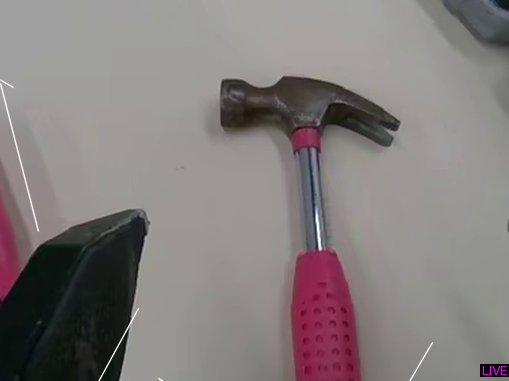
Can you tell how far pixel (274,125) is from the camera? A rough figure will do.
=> approx. 220 mm
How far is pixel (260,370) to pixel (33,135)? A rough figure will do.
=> approx. 127 mm
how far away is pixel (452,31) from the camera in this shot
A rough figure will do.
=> approx. 244 mm
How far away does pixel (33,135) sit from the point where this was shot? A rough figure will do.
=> approx. 216 mm
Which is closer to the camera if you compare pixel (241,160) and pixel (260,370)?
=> pixel (260,370)
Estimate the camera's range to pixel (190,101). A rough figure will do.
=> approx. 224 mm
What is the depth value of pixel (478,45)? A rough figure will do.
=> approx. 241 mm
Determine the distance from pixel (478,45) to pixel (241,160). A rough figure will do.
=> approx. 125 mm
